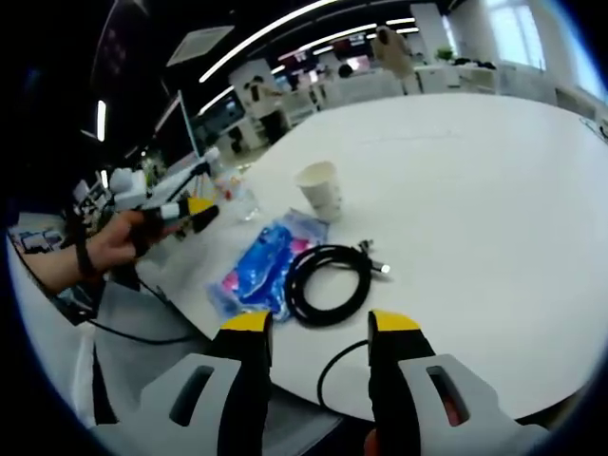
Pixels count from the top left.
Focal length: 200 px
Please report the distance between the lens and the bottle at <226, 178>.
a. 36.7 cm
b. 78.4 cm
a
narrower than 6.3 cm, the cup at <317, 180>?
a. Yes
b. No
a
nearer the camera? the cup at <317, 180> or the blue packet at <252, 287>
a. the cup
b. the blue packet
b
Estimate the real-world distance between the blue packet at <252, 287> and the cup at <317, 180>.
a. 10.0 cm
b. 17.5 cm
b
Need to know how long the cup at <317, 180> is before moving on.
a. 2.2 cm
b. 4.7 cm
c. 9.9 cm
c
